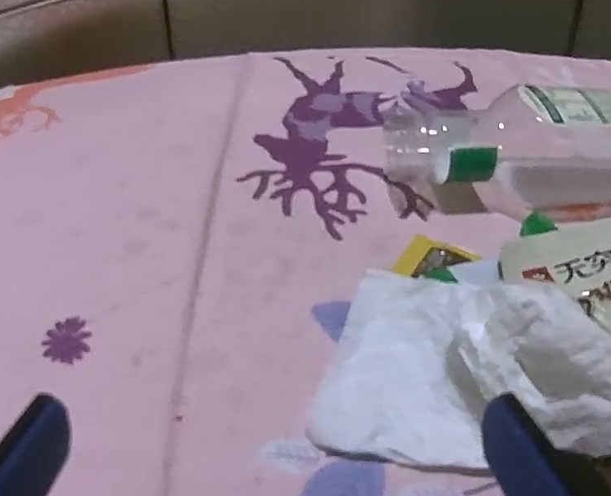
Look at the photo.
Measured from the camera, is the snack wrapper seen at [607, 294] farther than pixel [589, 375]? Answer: Yep
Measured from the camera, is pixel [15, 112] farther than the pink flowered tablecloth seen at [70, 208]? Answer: Yep
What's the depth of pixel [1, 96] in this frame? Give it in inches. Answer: 16.2
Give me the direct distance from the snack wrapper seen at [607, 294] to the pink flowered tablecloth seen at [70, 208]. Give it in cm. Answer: 29.1
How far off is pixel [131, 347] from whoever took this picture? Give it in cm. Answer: 21.2
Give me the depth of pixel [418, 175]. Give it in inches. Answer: 10.3
